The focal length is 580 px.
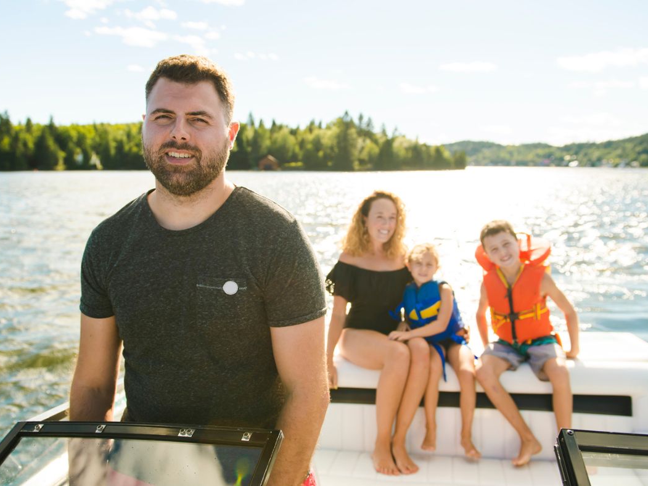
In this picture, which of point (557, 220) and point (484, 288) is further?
point (557, 220)

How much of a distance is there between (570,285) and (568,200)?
2758cm

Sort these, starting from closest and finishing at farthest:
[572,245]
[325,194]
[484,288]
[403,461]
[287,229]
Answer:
[287,229]
[403,461]
[484,288]
[572,245]
[325,194]

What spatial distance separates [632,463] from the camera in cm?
123

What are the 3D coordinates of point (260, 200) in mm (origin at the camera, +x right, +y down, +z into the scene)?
(-171, -115, 1558)

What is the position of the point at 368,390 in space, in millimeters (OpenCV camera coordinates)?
(250, 833, 3313)

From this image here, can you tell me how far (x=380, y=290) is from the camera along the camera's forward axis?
365 centimetres

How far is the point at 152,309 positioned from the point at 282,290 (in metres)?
0.36

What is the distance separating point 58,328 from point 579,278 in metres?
9.86

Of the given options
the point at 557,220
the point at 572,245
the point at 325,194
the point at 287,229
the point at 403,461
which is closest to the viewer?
the point at 287,229

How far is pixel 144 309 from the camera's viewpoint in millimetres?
1534

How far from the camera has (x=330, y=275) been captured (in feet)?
12.2

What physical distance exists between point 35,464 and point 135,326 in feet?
1.65

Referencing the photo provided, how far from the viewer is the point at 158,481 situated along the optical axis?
4.29 ft

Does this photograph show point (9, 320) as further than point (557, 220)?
No

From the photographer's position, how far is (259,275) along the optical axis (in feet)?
4.83

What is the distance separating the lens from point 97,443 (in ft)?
4.45

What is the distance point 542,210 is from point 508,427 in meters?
28.7

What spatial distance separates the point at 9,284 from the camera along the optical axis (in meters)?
10.9

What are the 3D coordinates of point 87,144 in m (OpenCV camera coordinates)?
(-31.09, -13.03, 75.74)

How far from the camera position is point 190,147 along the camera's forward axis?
1478 mm

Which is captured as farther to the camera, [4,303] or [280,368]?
[4,303]

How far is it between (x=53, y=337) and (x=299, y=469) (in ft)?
24.8
